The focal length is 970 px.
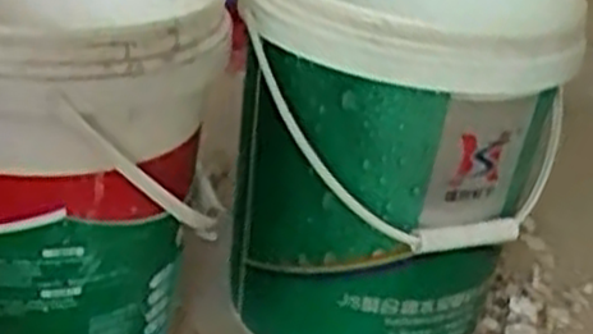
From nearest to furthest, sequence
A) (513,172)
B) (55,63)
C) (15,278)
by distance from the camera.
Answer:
(55,63), (15,278), (513,172)

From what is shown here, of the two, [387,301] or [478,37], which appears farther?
[387,301]

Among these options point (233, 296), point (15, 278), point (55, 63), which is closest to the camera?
point (55, 63)

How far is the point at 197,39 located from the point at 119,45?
66mm

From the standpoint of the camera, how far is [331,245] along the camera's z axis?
2.769 feet

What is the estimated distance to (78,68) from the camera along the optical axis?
65.9 cm

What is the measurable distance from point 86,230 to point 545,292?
1.866 feet

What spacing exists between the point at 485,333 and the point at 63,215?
1.532 feet

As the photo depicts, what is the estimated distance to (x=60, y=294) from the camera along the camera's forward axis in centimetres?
73.6

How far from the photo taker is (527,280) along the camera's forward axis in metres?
1.049

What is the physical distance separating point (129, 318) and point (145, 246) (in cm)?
6.5

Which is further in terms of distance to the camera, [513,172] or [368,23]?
[513,172]

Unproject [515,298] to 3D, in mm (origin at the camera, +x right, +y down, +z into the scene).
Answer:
(225, 135, 999)

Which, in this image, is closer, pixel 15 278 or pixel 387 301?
pixel 15 278

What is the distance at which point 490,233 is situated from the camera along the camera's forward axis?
2.718ft

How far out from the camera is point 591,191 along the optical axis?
1314mm

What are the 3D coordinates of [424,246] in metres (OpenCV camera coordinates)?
(0.106, 0.066, 0.804)

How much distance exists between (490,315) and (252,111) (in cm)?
33.1

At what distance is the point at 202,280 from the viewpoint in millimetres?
1006

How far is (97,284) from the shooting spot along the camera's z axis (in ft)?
2.452

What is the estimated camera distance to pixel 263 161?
871 mm

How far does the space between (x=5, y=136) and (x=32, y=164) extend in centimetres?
2.9

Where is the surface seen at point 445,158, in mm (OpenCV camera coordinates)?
(121, -7, 787)
